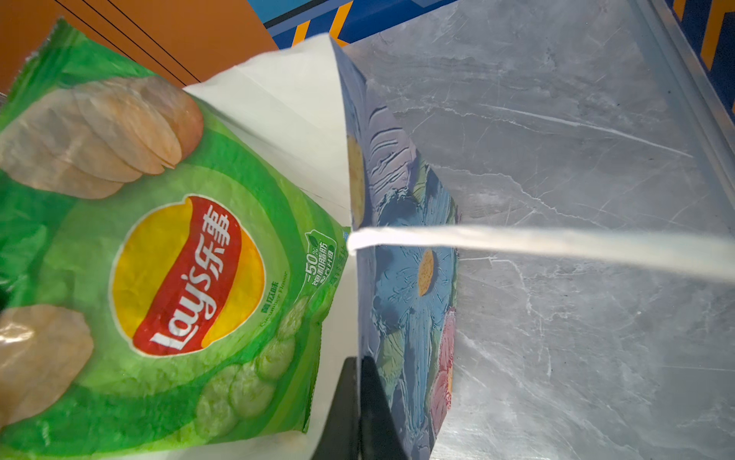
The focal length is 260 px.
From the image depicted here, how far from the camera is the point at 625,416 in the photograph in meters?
0.253

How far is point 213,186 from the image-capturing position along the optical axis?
0.147m

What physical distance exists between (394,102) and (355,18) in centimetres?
17.9

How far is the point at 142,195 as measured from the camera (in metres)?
0.121

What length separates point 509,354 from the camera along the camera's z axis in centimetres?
29.5

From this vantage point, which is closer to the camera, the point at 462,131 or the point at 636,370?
the point at 636,370

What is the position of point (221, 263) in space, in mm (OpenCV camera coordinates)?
(-80, 22, 151)

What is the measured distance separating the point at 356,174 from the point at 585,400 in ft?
1.123

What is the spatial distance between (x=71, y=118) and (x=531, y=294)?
1.287 ft

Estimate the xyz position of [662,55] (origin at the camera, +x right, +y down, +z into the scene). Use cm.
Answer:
(38.5, -19.7, 32.7)

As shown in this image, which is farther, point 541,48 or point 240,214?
point 541,48

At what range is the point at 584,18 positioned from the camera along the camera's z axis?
0.360 metres

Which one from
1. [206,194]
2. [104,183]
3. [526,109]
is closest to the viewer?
[104,183]

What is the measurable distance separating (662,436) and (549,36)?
0.456 metres

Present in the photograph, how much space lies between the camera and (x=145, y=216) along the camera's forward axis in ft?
0.396

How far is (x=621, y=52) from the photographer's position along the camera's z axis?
33.4 cm

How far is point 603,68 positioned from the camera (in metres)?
0.336
